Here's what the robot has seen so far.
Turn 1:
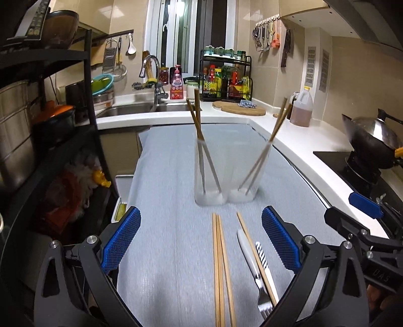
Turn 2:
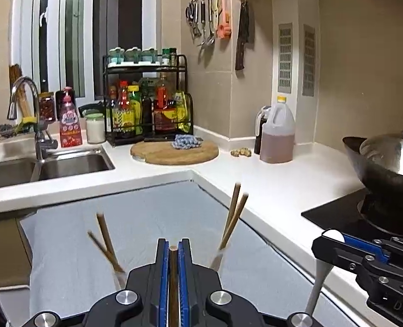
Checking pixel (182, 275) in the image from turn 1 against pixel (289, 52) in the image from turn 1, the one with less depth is pixel (182, 275) in the image from turn 1.
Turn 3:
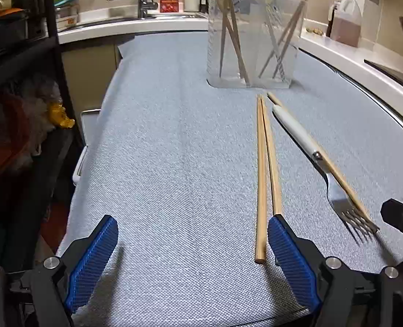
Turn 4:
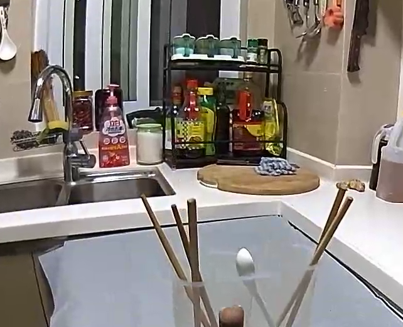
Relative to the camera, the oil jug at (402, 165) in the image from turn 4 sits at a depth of 35.7 inches.
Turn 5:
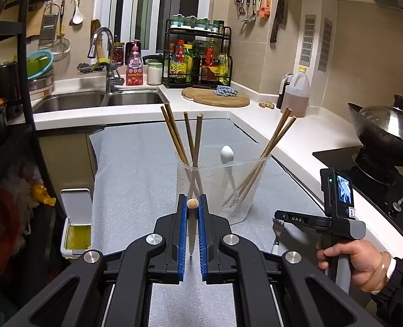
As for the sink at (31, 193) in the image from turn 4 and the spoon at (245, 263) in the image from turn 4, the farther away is the sink.
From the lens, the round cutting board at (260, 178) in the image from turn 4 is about 41.2 inches away.
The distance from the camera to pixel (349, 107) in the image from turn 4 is 40.8 inches.
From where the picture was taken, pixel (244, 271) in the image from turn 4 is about 13.4 inches away.
